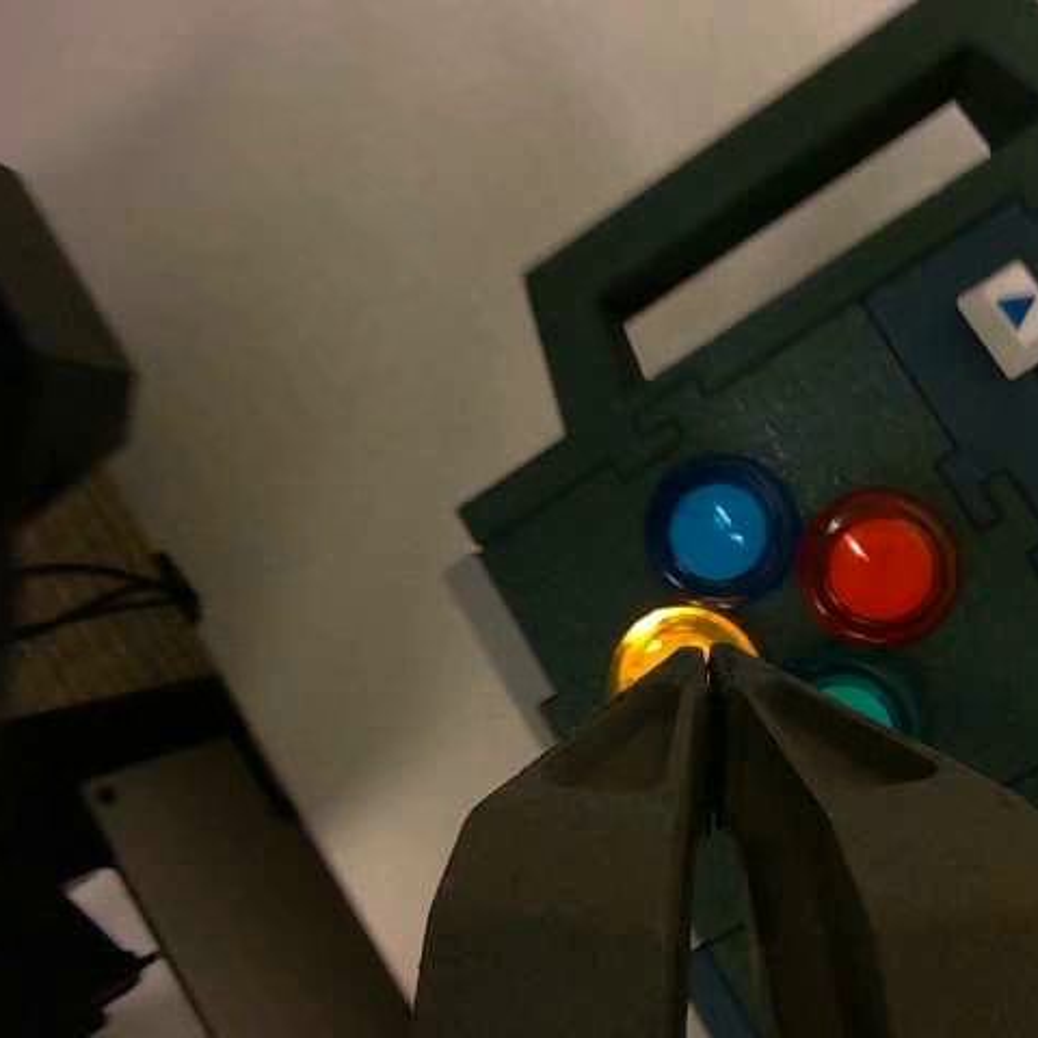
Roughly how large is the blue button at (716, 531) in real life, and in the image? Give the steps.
Actual size ≈ 2.0 cm
Edges: (669, 531), (768, 531)
Size in pixels = 768 − 669 = 99 px
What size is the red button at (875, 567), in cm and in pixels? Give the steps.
Actual size ≈ 3.1 cm
Edges: (799, 567), (956, 567)
Size in pixels = 956 − 799 = 157 px
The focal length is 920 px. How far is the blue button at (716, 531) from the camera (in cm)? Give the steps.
Depth = focal length × actual size / size in pixels = 920 × 2.0 / 99 = 18.6 cm
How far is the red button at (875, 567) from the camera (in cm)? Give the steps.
Depth = focal length × actual size / size in pixels = 920 × 3.1 / 157 = 18.2 cm
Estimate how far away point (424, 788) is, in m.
0.30
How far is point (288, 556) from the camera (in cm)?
31.3
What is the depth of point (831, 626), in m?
0.19
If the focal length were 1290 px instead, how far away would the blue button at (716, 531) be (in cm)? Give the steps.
Depth = focal length × actual size / size in pixels = 1290 × 2.0 / 99 = 26.1 cm
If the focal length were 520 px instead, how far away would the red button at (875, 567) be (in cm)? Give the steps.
Depth = focal length × actual size / size in pixels = 520 × 3.1 / 157 = 10.3 cm
